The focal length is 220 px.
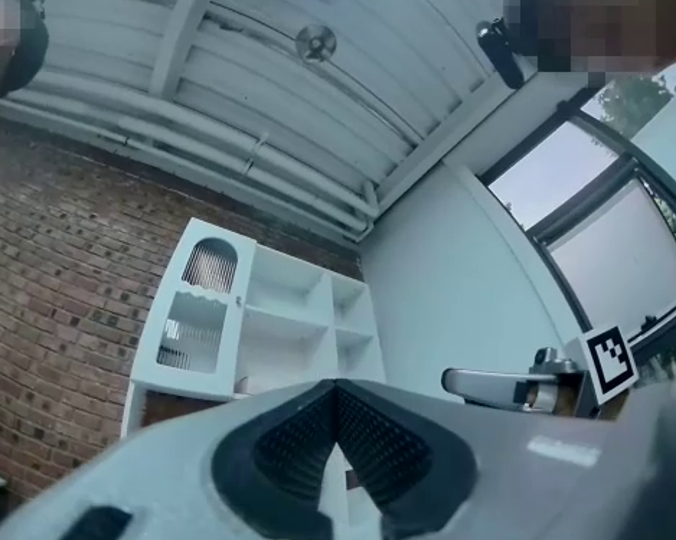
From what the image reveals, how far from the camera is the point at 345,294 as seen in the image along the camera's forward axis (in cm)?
131.0

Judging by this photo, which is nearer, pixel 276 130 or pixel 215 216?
pixel 215 216

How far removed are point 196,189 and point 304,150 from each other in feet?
2.75

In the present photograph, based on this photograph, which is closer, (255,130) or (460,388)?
(460,388)

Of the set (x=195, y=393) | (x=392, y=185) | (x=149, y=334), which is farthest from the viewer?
(x=392, y=185)

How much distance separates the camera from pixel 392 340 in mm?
1393

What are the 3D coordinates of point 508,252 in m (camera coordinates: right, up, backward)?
(0.866, 0.092, -0.959)

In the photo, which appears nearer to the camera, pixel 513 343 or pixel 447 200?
pixel 513 343

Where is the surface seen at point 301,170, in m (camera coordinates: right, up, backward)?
(-0.220, 0.624, -1.280)

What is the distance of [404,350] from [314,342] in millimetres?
624

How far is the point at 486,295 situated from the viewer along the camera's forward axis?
994 mm

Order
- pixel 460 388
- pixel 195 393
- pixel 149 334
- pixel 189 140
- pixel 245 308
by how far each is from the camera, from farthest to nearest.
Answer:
1. pixel 189 140
2. pixel 245 308
3. pixel 195 393
4. pixel 149 334
5. pixel 460 388

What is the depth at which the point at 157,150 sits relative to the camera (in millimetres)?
992

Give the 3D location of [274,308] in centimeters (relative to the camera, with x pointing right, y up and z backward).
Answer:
(-33.4, -20.6, -110.6)

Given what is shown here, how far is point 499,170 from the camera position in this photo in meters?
1.33

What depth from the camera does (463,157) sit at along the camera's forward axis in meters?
1.36

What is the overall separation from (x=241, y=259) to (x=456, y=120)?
1.64 metres

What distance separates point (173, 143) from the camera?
3.222 ft

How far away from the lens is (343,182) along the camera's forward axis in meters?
1.81

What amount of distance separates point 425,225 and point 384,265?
43.9 centimetres

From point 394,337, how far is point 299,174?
1.22 m

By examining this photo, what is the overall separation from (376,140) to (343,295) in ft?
3.95

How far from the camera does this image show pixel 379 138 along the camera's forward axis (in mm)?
1518
